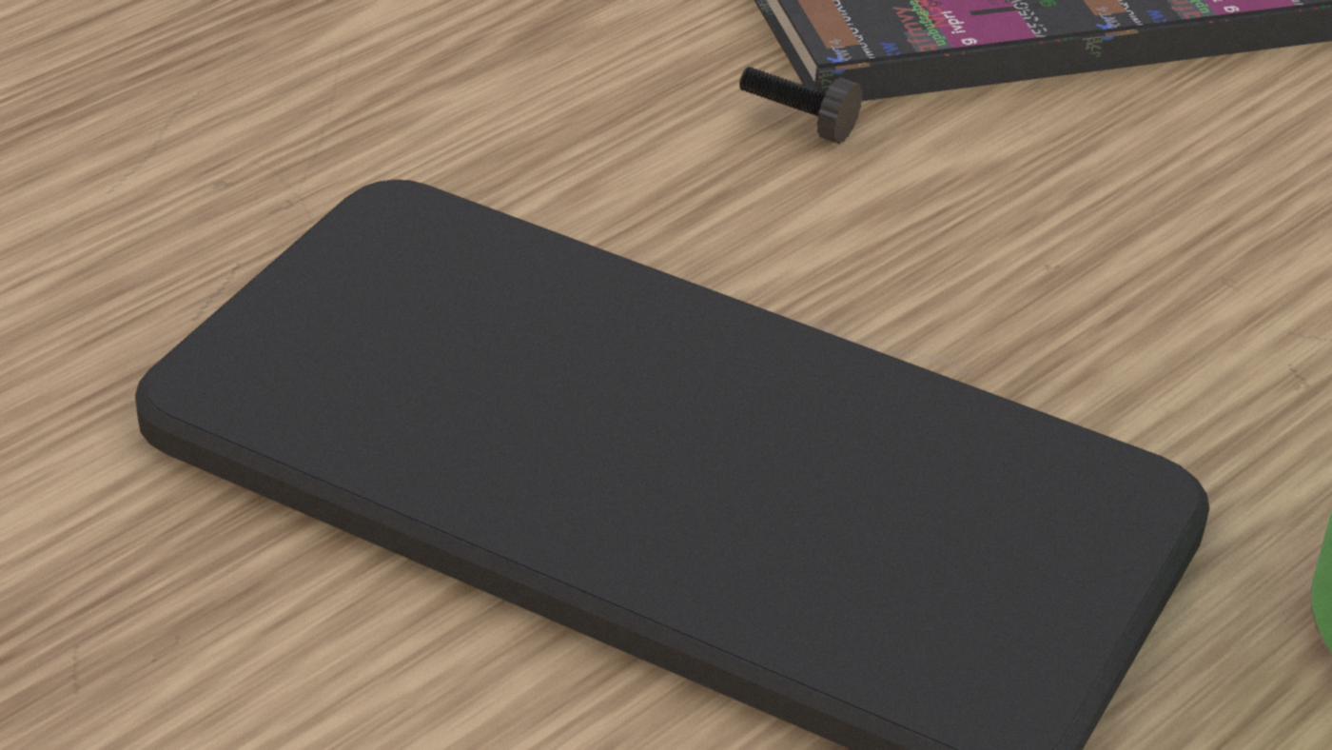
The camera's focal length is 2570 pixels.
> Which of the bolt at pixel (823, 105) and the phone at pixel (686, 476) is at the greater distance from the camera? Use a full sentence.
Of the bolt at pixel (823, 105) and the phone at pixel (686, 476), the more distant from the viewpoint is the bolt.
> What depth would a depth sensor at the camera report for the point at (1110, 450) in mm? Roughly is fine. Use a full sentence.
From the viewpoint of this photo, the point at (1110, 450) is 408 millimeters away.
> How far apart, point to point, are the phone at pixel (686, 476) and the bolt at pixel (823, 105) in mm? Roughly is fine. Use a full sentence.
The phone at pixel (686, 476) and the bolt at pixel (823, 105) are 106 millimeters apart.
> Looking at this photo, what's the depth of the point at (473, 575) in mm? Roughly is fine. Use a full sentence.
Measured from the camera, the point at (473, 575) is 387 millimeters away.
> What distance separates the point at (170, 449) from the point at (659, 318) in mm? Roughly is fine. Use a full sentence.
The straight-line distance between the point at (170, 449) and the point at (659, 318) is 83 millimeters.
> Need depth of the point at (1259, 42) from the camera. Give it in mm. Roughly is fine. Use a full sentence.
In this image, the depth of the point at (1259, 42) is roughly 516 millimeters.
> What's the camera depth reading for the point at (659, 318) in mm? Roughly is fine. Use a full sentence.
The camera is separated from the point at (659, 318) by 429 millimeters.
